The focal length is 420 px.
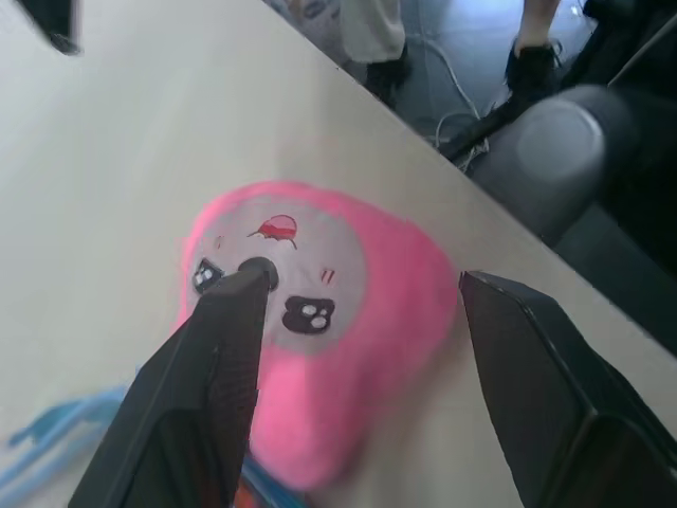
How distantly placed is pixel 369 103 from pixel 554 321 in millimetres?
194

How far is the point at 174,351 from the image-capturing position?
0.067 metres

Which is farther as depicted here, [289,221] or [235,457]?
[289,221]

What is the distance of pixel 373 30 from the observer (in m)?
0.936

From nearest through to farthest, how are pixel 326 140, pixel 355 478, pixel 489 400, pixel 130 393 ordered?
pixel 130 393, pixel 489 400, pixel 355 478, pixel 326 140

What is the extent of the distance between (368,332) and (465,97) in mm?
1004

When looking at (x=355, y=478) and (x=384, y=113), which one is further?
(x=384, y=113)

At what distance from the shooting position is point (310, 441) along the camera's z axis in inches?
5.05

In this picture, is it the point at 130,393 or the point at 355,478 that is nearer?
the point at 130,393

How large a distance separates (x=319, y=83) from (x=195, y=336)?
221mm

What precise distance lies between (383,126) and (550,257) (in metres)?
0.109

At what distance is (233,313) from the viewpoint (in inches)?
2.94

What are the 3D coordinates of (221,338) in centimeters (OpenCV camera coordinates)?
(-1.9, 1.4, 6.9)

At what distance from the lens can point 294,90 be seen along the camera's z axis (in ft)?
0.837

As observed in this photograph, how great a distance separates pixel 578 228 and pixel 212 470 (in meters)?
0.375

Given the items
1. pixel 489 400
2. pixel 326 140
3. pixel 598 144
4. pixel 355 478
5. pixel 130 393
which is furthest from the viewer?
pixel 598 144

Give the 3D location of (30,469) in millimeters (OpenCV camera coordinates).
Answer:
(-131, 91, 174)

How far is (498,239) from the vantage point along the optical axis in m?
0.170

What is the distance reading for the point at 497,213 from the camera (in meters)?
0.179

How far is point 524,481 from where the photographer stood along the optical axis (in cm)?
7.0

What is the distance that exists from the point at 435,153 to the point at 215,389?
172mm

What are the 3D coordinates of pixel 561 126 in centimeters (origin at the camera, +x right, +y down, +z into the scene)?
(17.6, -10.2, 32.7)

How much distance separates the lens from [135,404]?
0.061 metres
